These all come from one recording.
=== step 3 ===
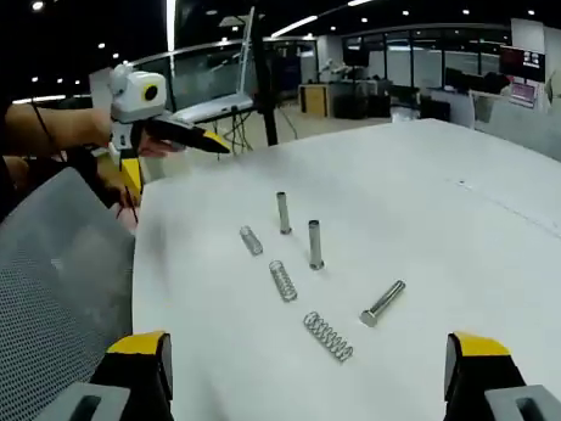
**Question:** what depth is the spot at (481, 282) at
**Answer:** 207 mm

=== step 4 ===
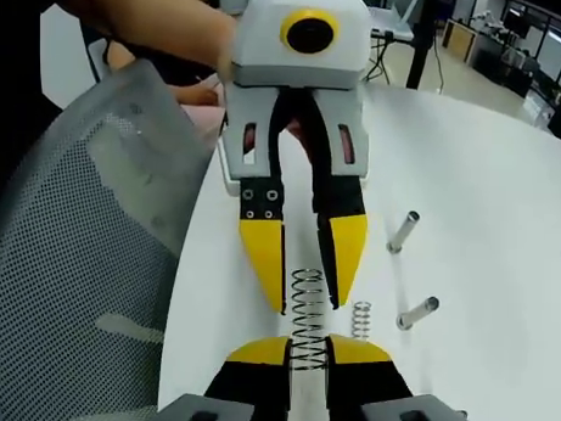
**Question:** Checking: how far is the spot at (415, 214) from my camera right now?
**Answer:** 207 mm

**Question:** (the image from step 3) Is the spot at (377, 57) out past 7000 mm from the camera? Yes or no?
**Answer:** No

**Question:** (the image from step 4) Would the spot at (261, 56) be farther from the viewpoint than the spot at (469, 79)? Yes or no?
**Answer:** No

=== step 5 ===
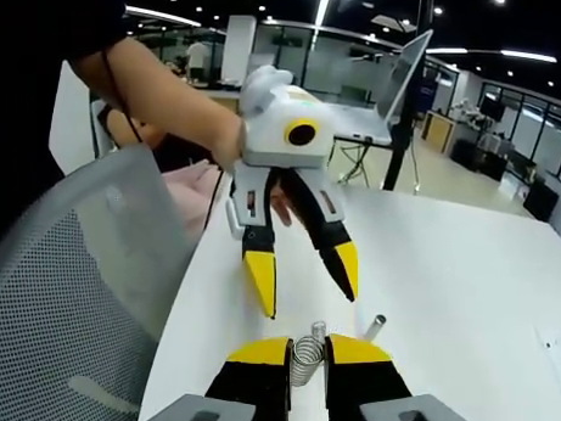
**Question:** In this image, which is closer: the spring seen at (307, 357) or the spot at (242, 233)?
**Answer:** The spring seen at (307, 357)

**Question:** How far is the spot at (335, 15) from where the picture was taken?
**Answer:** 4291 mm

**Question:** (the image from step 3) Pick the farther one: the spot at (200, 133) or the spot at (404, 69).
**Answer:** The spot at (404, 69)

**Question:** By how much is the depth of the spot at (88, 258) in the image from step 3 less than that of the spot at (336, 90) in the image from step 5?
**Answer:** 4865 mm

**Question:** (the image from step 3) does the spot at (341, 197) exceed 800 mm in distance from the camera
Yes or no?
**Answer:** No

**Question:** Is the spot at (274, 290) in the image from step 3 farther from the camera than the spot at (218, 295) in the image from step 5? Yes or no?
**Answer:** No

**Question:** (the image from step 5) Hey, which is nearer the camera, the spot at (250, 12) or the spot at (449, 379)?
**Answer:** The spot at (449, 379)

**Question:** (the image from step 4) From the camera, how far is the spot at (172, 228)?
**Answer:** 274 mm

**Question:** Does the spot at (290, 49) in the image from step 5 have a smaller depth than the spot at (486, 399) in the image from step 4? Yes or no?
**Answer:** No

